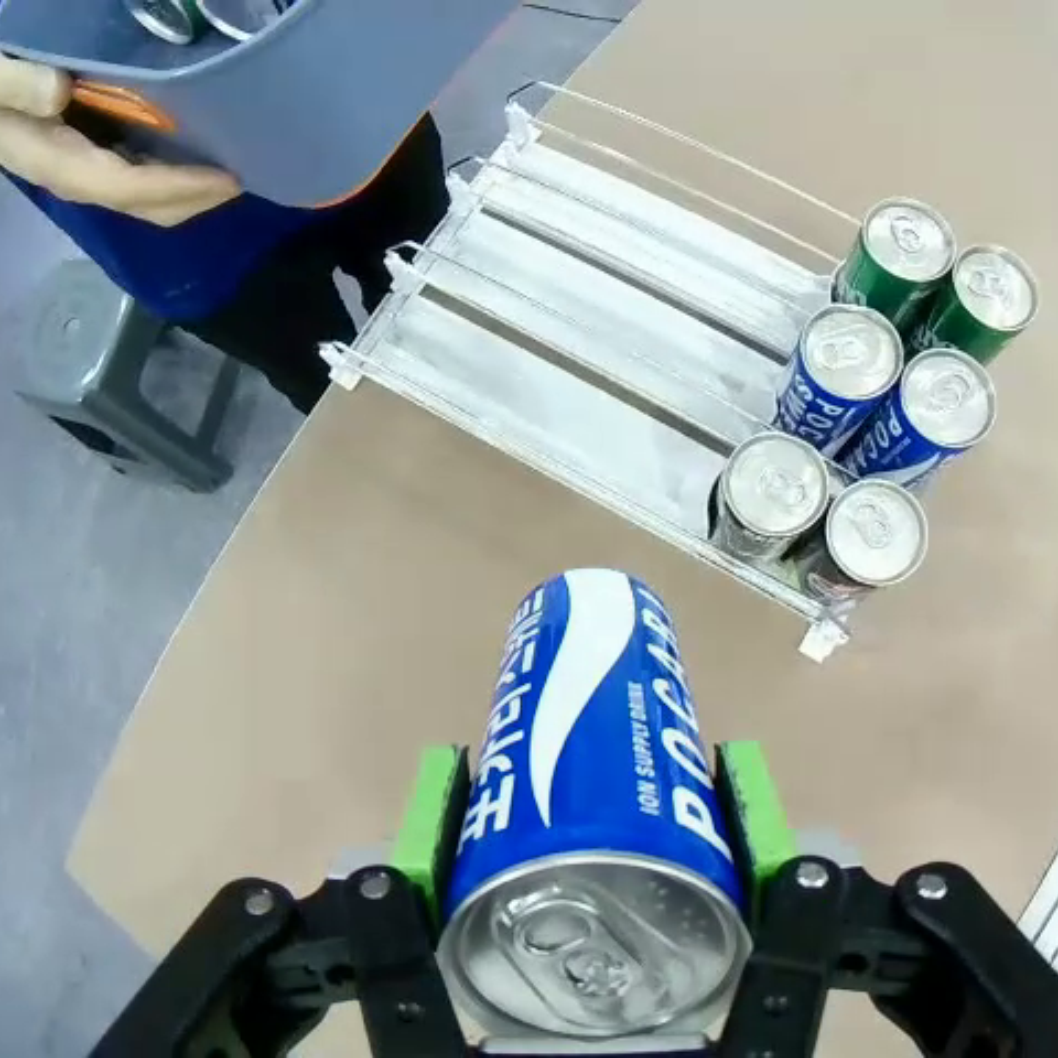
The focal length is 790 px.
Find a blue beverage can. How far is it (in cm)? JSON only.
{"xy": [845, 364], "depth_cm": 36.5}
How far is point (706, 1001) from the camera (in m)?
0.106
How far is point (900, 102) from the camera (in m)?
0.548
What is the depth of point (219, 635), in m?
0.502
